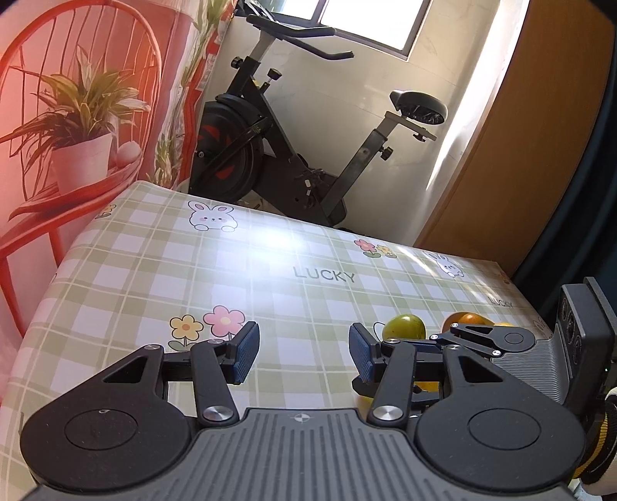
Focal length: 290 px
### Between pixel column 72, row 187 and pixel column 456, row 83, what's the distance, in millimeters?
1313 mm

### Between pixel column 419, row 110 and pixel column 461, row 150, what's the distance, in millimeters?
192 mm

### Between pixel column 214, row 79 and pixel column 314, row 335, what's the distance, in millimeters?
1207 mm

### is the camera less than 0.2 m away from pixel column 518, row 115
no

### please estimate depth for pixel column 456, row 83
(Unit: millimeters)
917 mm

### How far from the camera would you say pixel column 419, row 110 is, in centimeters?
75.7 cm

